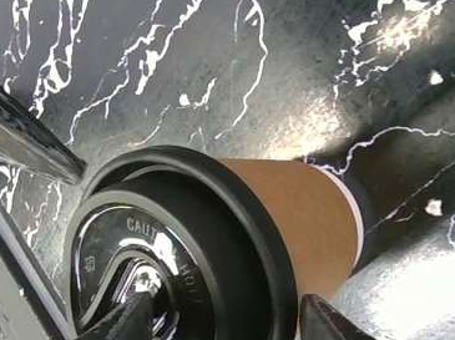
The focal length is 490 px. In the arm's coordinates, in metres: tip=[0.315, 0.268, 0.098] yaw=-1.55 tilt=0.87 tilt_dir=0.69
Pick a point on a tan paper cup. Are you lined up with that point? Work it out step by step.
Tan paper cup: pixel (311, 206)
Going straight down, the gripper lands at: (226, 302)
Error right in the picture ~ 0.008 m
Error up in the picture ~ 0.025 m
Picture right, in the arm's axes = (cos(yaw), sin(yaw)) = (cos(-1.55), sin(-1.55)) = (0.021, -1.000)
Picture up, in the arm's axes = (-sin(yaw), cos(yaw)) = (1.000, 0.021)
Move = error right * picture right + error up * picture up = 0.008 * (0.021, -1.000) + 0.025 * (1.000, 0.021) = (0.025, -0.007) m
Goal = tip + move = (0.315, 0.268) + (0.025, -0.007) = (0.340, 0.261) m
Distance to move = sqrt(0.025**2 + (-0.007)**2) = 0.026 m
Lined up (within 0.02 m)? 0.026 >= 0.02, so no
